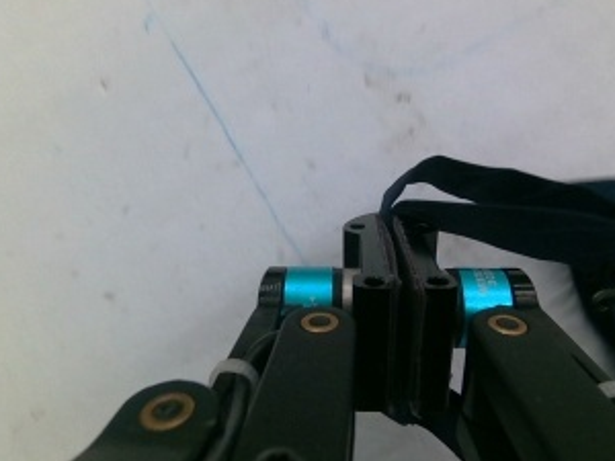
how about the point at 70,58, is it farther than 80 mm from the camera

yes

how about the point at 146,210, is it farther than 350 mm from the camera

no

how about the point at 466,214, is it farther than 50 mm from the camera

yes

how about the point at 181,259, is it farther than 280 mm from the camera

no

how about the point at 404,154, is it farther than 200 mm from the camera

no

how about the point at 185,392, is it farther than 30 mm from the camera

yes

